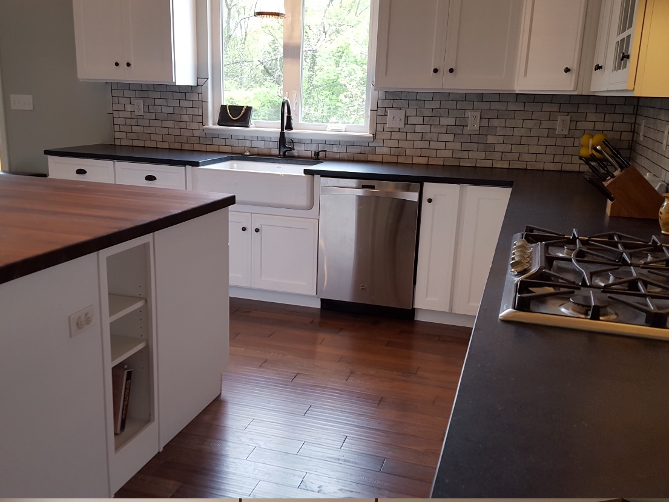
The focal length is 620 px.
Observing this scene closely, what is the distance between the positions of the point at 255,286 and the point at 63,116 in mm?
2172

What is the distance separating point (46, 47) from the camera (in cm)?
462

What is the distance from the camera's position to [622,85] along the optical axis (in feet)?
8.08

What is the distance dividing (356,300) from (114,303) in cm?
195

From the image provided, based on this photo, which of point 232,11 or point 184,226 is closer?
point 184,226

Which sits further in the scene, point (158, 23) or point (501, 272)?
point (158, 23)

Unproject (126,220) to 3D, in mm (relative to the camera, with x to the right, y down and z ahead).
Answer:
(-669, -98, 1975)

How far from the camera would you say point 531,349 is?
1.16 metres

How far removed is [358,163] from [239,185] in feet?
2.56

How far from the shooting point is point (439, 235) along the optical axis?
3.60m

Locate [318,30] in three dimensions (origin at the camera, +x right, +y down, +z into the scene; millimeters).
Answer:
(-110, -1467, 4136)

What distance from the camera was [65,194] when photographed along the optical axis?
7.84 feet

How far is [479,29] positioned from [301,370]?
214 cm

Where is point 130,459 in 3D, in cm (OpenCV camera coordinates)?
(-70, 71, 209)

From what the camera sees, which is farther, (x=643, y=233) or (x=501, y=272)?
(x=643, y=233)

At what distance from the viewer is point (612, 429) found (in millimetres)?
895

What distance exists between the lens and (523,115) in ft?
12.7

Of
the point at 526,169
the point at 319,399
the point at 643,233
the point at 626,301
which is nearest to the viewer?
the point at 626,301

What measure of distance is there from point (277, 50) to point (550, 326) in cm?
344

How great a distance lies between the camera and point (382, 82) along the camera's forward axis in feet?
12.3

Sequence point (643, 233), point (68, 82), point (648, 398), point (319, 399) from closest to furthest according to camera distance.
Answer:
point (648, 398) < point (643, 233) < point (319, 399) < point (68, 82)

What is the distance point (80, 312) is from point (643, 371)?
4.67ft

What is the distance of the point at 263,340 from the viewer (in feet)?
11.1
